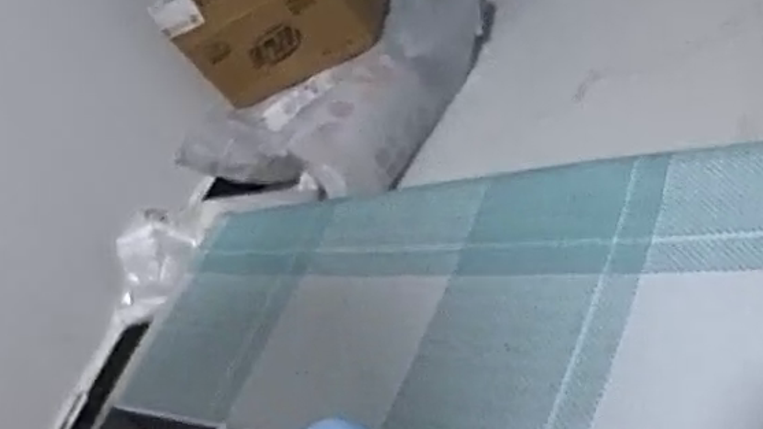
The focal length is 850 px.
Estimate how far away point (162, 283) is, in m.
1.136
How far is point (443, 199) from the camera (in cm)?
31.1
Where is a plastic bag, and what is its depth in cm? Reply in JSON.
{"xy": [345, 130], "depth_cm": 106.2}
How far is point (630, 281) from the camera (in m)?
0.234
